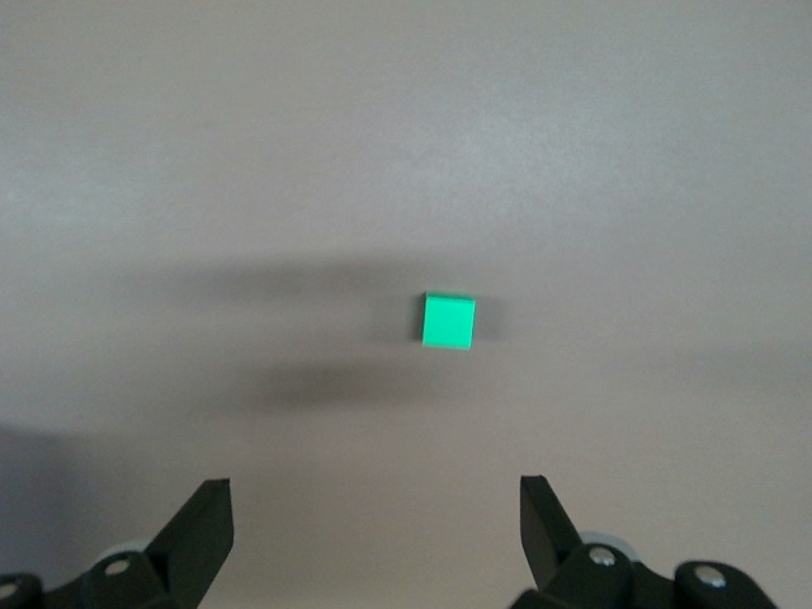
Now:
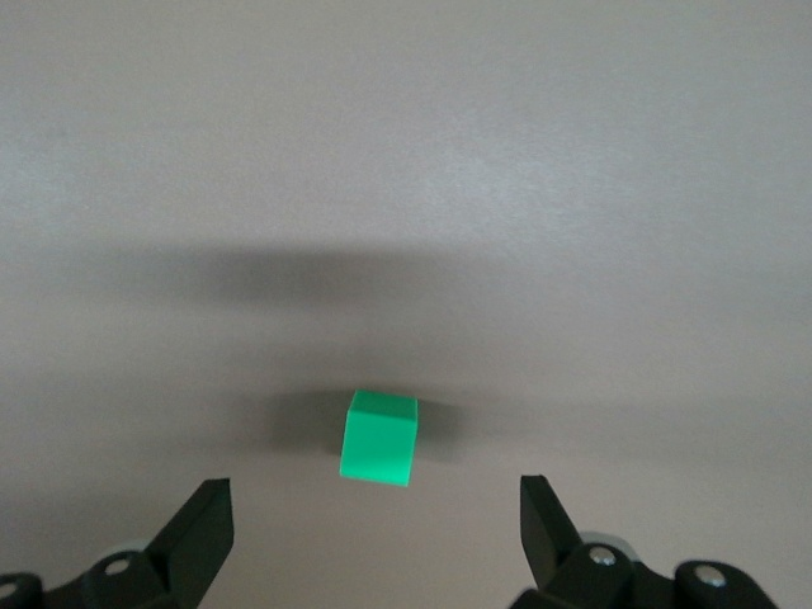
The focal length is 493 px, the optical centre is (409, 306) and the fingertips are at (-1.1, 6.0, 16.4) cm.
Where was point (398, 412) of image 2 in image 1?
[461, 298]
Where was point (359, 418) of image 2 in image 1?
[435, 303]
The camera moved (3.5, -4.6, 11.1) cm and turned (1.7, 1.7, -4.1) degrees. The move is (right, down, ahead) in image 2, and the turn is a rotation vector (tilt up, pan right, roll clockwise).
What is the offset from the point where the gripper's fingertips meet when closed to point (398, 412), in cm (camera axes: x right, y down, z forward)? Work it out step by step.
Same point in image 1: (461, 298)
Lens distortion: small
Without the rotation = (461, 298) rotated by (-1.7, -1.7, 4.1) degrees = (446, 316)
Parallax in y = 316 - 412 = -96 px
Pixels from centre = 316 - 306 = 10 px
Depth = (focal length · move down - pixels from centre · move ahead) / parallax = (493 · (-4.6) - 10 · 11.1) / (-96) = (-2267.8 - 111) / (-96) = -2378.8 / (-96) = 24.8 cm
Right of the camera = (x - centre x) · depth / focal length = (398 - 409) · 24.8 / 493 = -0.6 cm
Down from the camera = (y - centre y) · depth / focal length = (412 - 306) · 24.8 / 493 = 5.3 cm
From the fingertips = (right, down, depth) - fingertips = (-0.6, 5.3, 24.8) - (-1.1, 6.0, 16.4) = (0.5, -0.7, 8.4) cm
Would the fingertips close on that exact spot? no
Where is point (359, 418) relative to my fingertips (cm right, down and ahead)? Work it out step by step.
Same point in image 1: (435, 303)
Lens distortion: small
Without the rotation = (435, 303) rotated by (-1.7, -1.7, 4.1) degrees = (420, 319)
Parallax in y = 319 - 418 = -99 px
Pixels from centre = 319 - 306 = 13 px
Depth = (focal length · move down - pixels from centre · move ahead) / parallax = (493 · (-4.6) - 13 · 11.1) / (-99) = (-2267.8 - 144.3) / (-99) = -2412.1 / (-99) = 24.4 cm
Right of the camera = (x - centre x) · depth / focal length = (359 - 409) · 24.4 / 493 = -2.5 cm
Down from the camera = (y - centre y) · depth / focal length = (418 - 306) · 24.4 / 493 = 5.5 cm
From the fingertips = (right, down, depth) - fingertips = (-2.5, 5.5, 24.4) - (-1.1, 6.0, 16.4) = (-1.4, -0.5, 8.0) cm
Would the fingertips close on that exact spot? no
